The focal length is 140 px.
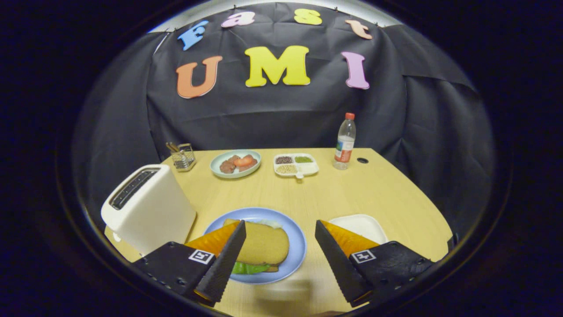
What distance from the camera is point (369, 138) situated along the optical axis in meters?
0.83

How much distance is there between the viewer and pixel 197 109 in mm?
653

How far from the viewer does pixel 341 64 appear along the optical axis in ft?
1.92

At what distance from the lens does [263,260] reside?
0.15 metres

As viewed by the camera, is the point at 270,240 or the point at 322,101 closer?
the point at 270,240

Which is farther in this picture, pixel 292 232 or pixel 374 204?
pixel 374 204

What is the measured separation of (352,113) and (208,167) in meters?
0.85

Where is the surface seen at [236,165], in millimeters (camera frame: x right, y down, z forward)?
(-183, 15, 514)

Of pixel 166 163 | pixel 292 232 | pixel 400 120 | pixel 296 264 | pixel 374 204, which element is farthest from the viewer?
pixel 400 120

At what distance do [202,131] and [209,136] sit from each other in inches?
2.24

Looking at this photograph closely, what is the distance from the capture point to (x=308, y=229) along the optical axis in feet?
0.91

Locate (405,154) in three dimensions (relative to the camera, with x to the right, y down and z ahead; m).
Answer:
(0.852, -0.062, 0.726)

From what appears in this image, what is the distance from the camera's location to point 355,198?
0.36 meters

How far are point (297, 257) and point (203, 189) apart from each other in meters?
0.36

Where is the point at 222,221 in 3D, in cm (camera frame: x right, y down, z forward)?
(-13.7, 14.8, 26.0)

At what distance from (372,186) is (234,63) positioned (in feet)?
3.13

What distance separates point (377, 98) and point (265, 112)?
0.73 m

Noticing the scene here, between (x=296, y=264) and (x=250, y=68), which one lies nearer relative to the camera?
(x=296, y=264)

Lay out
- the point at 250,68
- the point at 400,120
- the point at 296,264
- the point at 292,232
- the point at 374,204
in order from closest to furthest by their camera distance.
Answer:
the point at 296,264
the point at 292,232
the point at 374,204
the point at 250,68
the point at 400,120

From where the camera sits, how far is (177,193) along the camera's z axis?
0.22 m

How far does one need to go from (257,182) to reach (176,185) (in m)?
0.26

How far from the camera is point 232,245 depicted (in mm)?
90

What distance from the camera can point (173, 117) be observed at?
2.046ft
